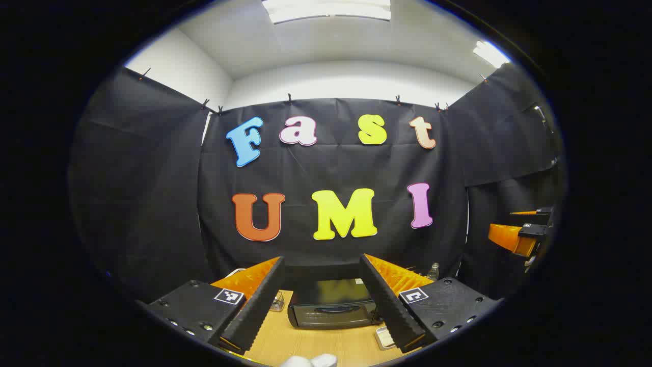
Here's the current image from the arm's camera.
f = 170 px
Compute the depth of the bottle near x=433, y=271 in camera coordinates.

45.8 cm.

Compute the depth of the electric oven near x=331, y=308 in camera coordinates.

46.6 cm.

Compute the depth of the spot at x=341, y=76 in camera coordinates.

130.6 cm.

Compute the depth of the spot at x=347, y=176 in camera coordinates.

84.3 cm.

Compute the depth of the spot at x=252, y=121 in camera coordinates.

86.6 cm.

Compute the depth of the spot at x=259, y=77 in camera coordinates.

145.6 cm.

